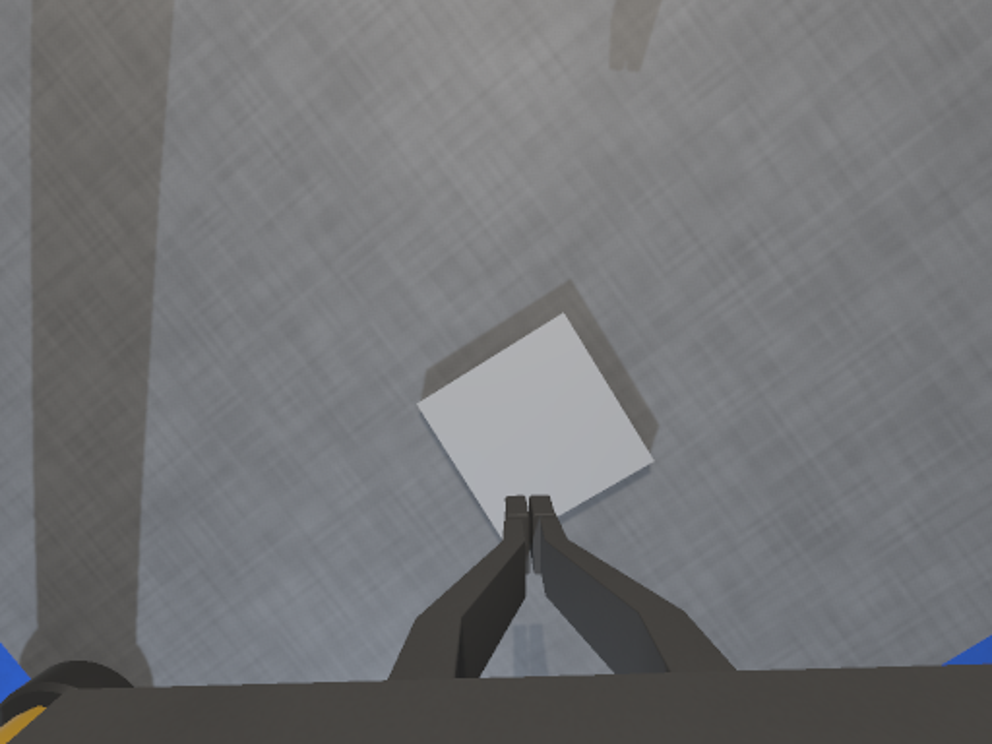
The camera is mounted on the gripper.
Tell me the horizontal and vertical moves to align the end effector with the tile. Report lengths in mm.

Right: 12 millimeters; up: 10 millimeters

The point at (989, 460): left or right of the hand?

Right

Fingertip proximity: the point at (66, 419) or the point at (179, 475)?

The point at (179, 475)

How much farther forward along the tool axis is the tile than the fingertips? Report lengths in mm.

90 millimeters

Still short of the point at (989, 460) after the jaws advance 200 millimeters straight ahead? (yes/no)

No

